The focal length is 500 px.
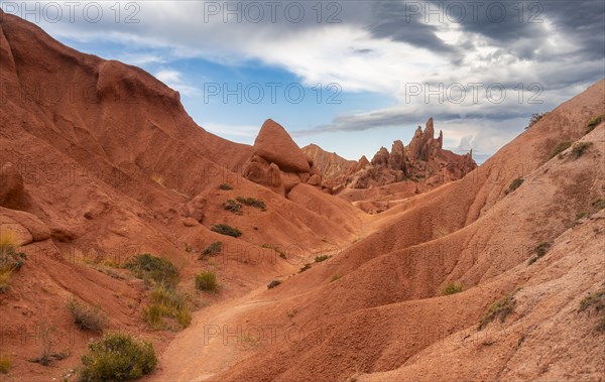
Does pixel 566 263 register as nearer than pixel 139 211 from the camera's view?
Yes

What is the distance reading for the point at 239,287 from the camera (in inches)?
782

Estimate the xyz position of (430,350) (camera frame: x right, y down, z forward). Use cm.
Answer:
(178, 222, 695)

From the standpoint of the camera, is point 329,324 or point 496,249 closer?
point 329,324

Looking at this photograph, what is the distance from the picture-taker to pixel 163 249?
21000 millimetres

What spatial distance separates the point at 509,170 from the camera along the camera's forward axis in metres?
18.6

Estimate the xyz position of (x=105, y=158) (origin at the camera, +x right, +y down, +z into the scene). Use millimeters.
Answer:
(-10688, -1749, 26969)

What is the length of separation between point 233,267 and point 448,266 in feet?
40.0

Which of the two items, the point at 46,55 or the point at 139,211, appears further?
the point at 46,55

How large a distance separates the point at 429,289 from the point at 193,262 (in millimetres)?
12937

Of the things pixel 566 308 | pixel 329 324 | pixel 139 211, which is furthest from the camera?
pixel 139 211

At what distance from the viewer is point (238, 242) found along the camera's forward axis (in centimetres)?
2519

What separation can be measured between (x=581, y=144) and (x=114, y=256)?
52.7 ft

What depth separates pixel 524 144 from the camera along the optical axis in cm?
1964

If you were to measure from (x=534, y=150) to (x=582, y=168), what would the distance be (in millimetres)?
6044

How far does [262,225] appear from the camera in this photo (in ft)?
99.9

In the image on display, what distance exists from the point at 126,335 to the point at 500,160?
1520 centimetres

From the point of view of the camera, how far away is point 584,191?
12.6m

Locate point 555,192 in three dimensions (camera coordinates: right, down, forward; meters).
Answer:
(6.60, 0.03, 12.99)

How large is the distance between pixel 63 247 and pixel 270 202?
17724 mm

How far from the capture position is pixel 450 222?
1794 centimetres

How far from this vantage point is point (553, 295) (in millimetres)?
6031

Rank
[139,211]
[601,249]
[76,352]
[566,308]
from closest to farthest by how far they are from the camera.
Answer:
[566,308] → [601,249] → [76,352] → [139,211]
